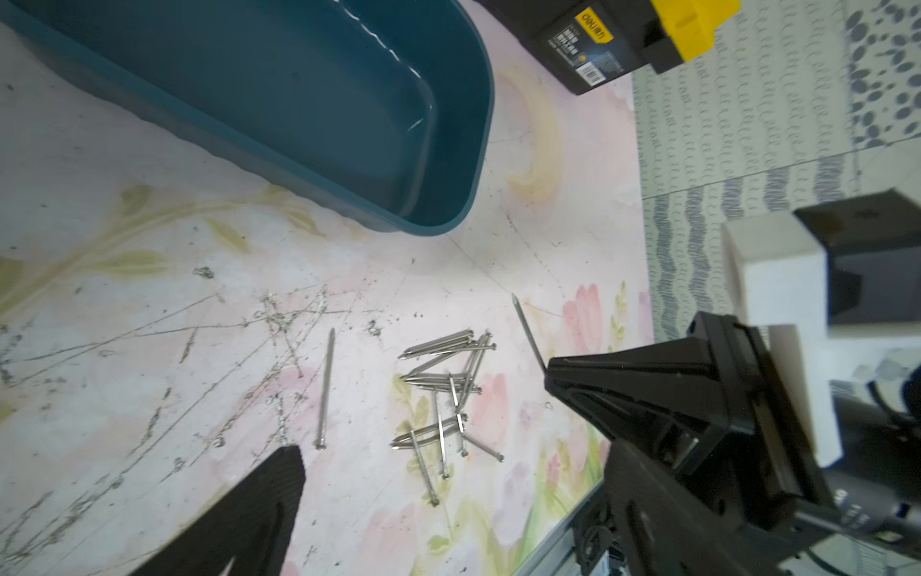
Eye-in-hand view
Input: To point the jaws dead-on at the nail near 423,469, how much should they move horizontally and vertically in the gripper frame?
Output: It needs 2.5 centimetres left and 16.5 centimetres down.
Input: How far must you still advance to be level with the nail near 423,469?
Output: About 11.1 centimetres, forward only.
